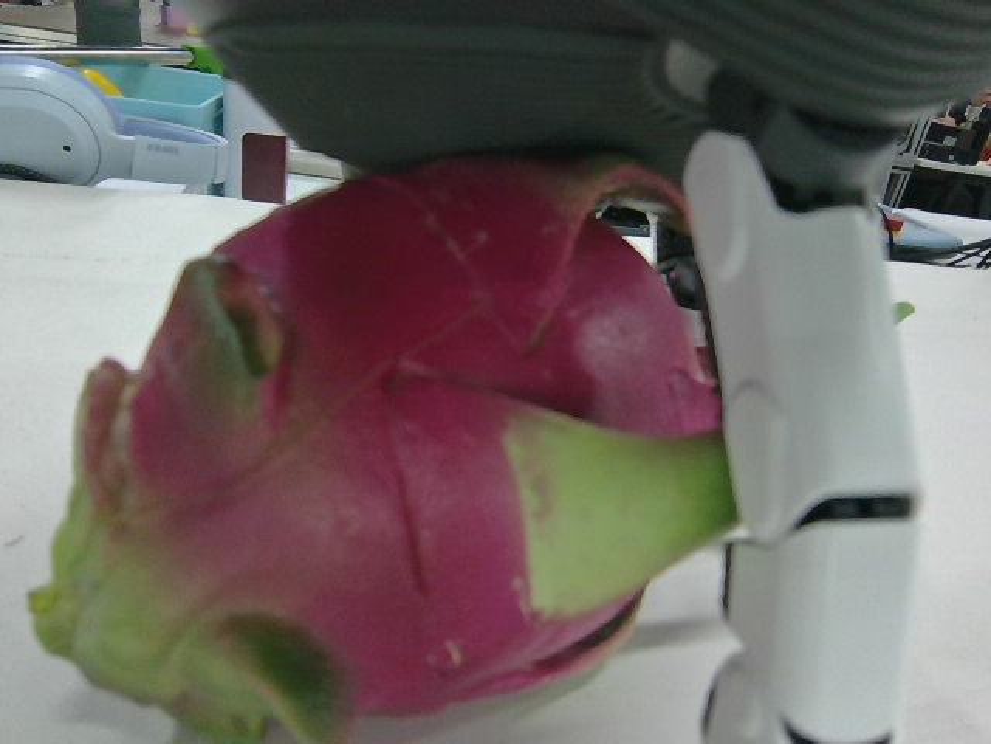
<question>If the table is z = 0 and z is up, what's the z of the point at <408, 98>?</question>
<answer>11.8 cm</answer>
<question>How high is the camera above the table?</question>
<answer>12.9 cm</answer>
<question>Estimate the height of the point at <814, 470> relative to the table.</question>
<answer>9.6 cm</answer>
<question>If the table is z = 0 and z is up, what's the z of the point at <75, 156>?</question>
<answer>1.5 cm</answer>
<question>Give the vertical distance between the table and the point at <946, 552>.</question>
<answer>0.0 cm</answer>
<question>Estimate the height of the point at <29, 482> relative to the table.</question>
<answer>0.0 cm</answer>
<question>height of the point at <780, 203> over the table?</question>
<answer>11.7 cm</answer>
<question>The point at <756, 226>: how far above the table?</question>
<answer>11.5 cm</answer>
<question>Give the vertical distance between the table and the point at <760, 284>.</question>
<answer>11.0 cm</answer>
